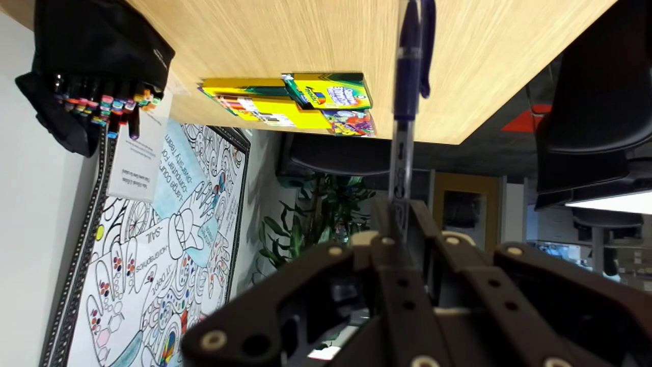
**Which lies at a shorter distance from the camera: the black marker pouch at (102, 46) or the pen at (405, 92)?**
the pen

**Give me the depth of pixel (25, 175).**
73.9 cm

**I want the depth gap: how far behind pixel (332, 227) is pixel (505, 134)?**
90.1 cm

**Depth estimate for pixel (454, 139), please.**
109.8 cm

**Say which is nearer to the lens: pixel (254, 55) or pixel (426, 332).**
pixel (426, 332)

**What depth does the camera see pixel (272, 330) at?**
8.8 cm

